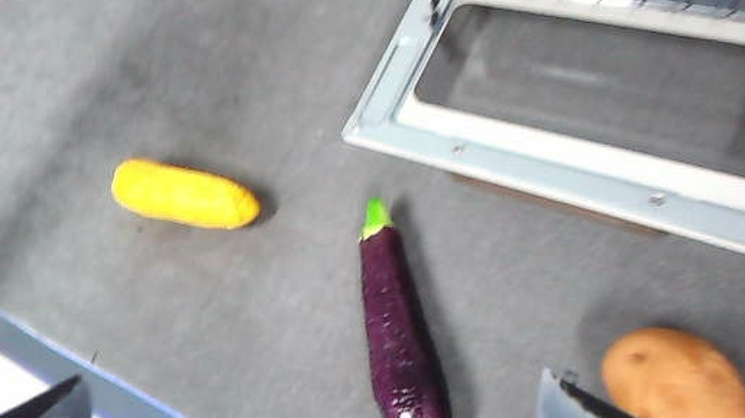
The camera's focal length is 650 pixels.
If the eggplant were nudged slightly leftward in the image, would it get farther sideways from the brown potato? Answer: Yes
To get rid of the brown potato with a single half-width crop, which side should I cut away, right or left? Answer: Right
